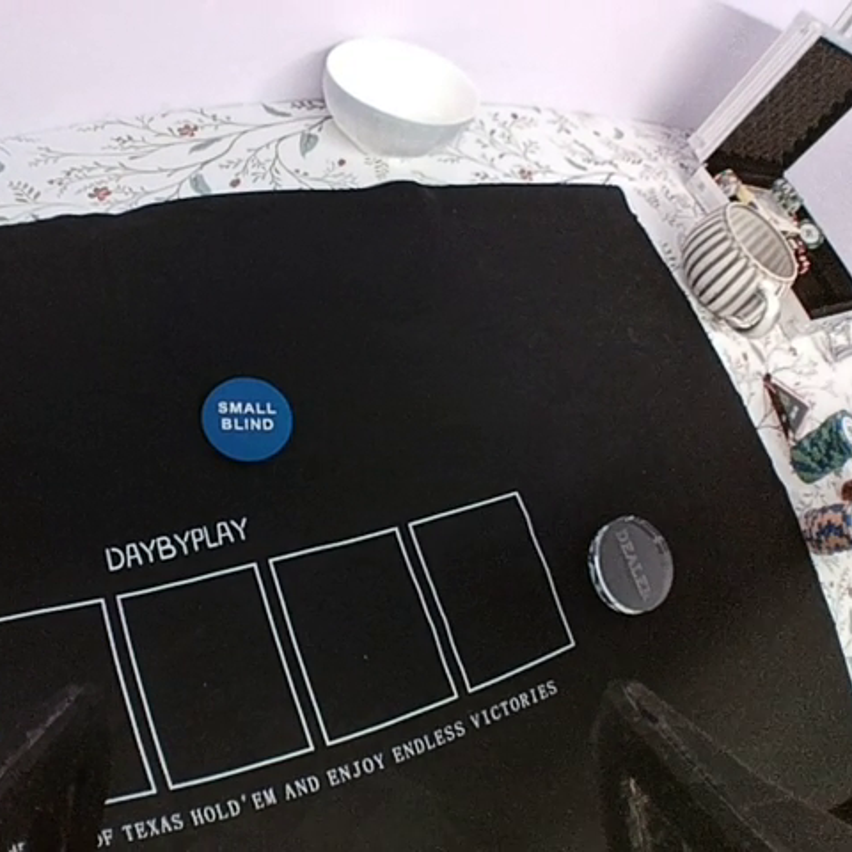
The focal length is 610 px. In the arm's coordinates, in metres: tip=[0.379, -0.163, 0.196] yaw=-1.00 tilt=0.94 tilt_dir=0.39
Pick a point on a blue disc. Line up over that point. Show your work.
Blue disc: at (247, 418)
Spot straight below the gripper: (257, 711)
Error right in the image: about -0.013 m
Error up in the image: about 0.150 m
Image right, in the arm's axes = (cos(yaw), sin(yaw)) = (cos(-1.00), sin(-1.00)) = (0.540, -0.841)
Image up, in the arm's axes = (-sin(yaw), cos(yaw)) = (0.841, 0.540)
Move = error right * image right + error up * image up = -0.013 * (0.540, -0.841) + 0.150 * (0.841, 0.540) = (0.119, 0.092) m
New position = tip + move = (0.379, -0.163) + (0.119, 0.092) = (0.498, -0.071) m
Length of the move = sqrt(0.119^2 + 0.092^2) = 0.150 m
Already lined up (within 0.02 m)? 0.150 >= 0.02, so no
